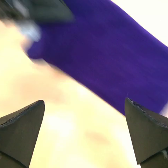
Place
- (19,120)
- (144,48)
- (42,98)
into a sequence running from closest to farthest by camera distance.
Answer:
(19,120)
(144,48)
(42,98)

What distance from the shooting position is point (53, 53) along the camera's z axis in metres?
0.27

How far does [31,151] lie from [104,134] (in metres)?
0.17

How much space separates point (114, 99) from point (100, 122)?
0.05 meters

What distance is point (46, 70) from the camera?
0.966 feet

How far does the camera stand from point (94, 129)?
10.48 inches

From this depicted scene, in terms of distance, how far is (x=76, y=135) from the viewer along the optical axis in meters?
0.27

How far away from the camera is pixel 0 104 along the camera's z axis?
301 mm

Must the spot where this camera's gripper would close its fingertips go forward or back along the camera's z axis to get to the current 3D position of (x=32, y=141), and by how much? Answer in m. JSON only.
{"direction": "back", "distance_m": 0.030}

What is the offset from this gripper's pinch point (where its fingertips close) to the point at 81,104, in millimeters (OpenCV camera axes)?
(-5, 20, 126)

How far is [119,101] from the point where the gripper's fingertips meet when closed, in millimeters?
128

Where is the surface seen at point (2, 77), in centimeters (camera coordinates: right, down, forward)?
(-17.9, -1.4, 30.8)

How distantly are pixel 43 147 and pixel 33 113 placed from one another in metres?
0.19

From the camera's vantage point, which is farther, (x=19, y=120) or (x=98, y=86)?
(x=98, y=86)

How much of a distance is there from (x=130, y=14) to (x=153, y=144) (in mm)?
273

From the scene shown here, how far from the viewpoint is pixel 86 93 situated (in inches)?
10.90

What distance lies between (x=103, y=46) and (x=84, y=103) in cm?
11.6

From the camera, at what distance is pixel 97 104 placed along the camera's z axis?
10.67 inches

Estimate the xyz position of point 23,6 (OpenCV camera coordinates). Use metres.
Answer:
(-0.068, -0.088, 0.157)

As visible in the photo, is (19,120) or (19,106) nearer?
(19,120)

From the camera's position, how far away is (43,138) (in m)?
0.28

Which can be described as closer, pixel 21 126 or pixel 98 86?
pixel 21 126

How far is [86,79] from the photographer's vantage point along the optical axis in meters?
0.27

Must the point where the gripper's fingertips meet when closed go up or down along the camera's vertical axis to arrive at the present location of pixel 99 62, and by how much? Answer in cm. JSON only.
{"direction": "up", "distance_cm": 6.2}

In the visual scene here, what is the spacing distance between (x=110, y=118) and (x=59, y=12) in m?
0.20

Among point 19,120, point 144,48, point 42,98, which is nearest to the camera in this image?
point 19,120

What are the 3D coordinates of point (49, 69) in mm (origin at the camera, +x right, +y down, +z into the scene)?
(-72, -30, 294)
